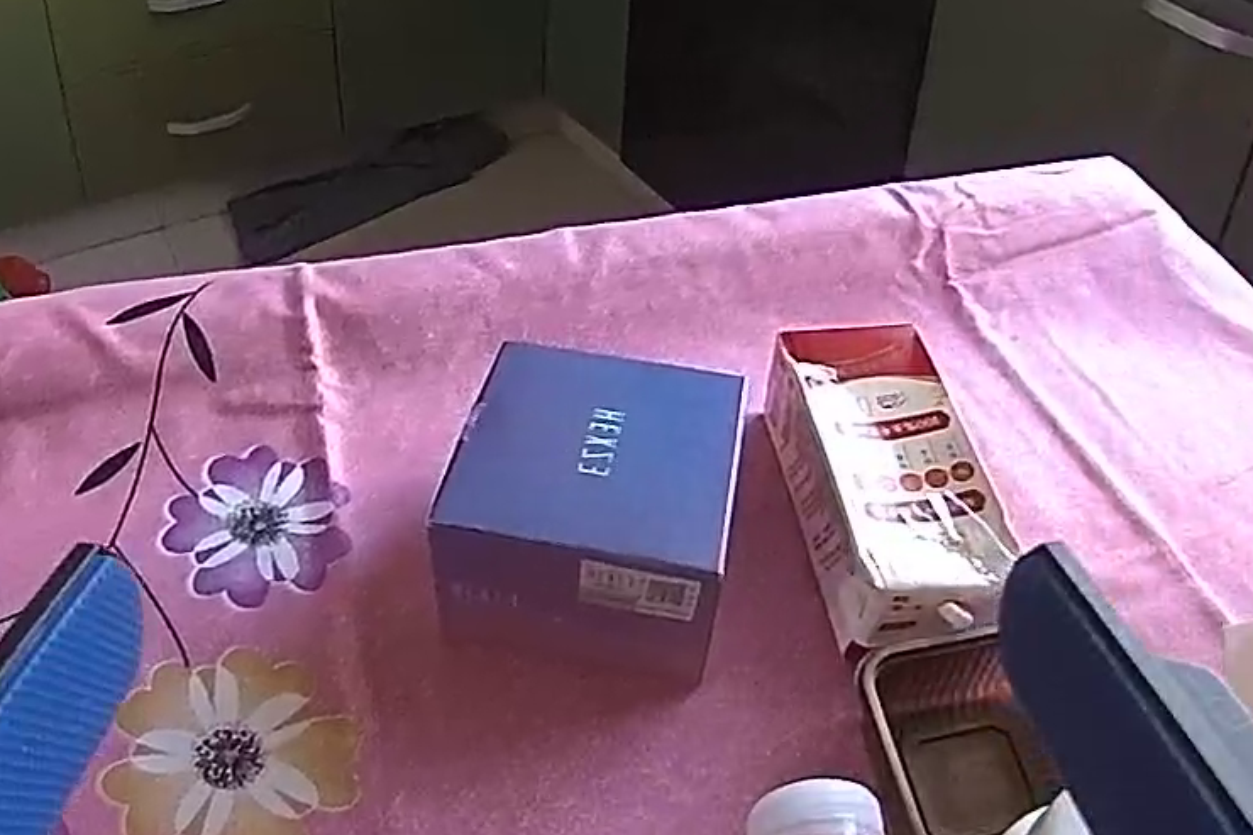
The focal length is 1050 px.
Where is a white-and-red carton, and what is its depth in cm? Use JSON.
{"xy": [901, 515], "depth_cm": 29.0}
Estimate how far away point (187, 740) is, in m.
0.26
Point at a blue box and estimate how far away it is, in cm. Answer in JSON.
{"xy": [591, 476], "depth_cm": 27.4}
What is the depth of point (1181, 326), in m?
0.41
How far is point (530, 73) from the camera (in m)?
1.91
